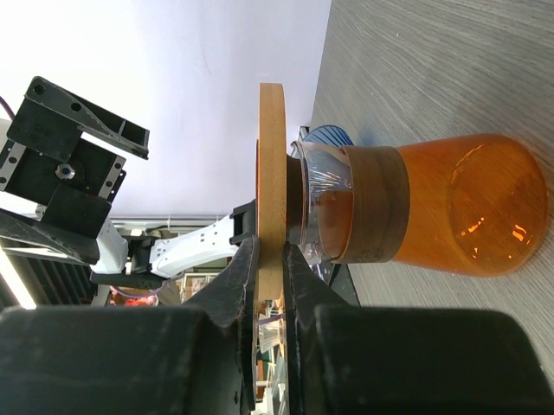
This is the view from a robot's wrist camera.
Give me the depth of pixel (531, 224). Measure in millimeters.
Around 175 mm

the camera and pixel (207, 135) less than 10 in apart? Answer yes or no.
No

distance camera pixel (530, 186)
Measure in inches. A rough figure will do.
Around 7 in

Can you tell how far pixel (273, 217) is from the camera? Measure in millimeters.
Around 139 mm

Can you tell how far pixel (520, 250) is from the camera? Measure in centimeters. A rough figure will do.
Around 18 cm

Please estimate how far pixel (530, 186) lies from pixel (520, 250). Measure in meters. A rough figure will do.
Around 0.03 m

